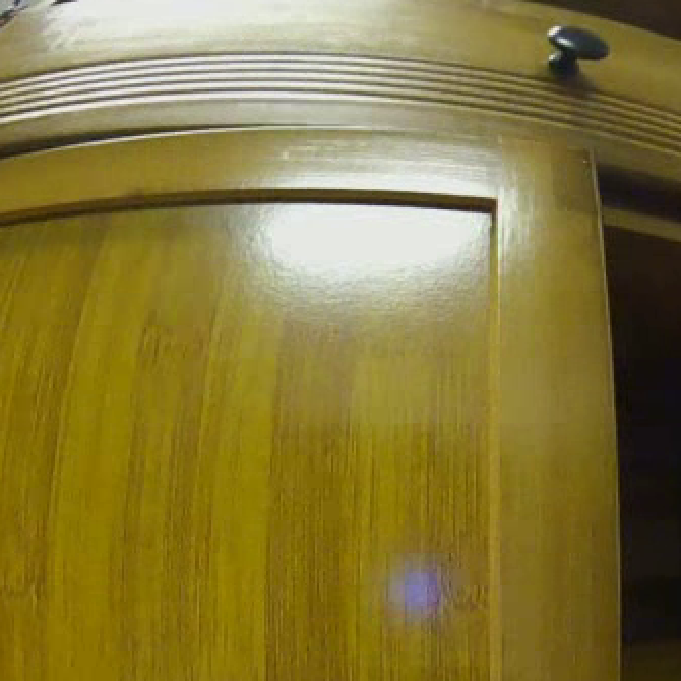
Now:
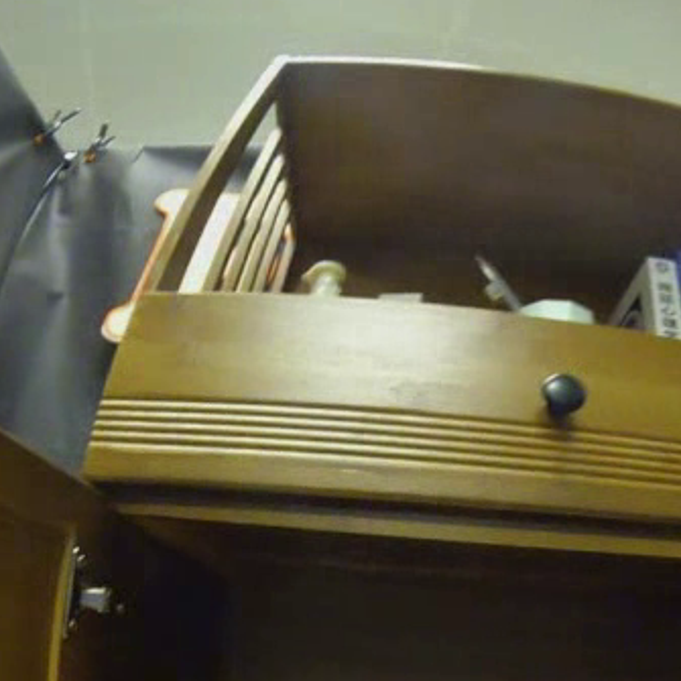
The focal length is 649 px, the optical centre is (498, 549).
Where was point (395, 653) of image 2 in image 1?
hidden
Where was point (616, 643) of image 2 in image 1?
hidden
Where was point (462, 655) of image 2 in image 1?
hidden
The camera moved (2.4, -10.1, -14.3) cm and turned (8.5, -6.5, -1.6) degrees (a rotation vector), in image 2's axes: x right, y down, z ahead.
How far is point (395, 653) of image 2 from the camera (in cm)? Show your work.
In image 1: hidden, so can't triangulate
Estimated depth ~ 65.8 cm
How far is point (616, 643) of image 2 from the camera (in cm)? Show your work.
In image 1: hidden, so can't triangulate
Estimated depth ~ 69.2 cm
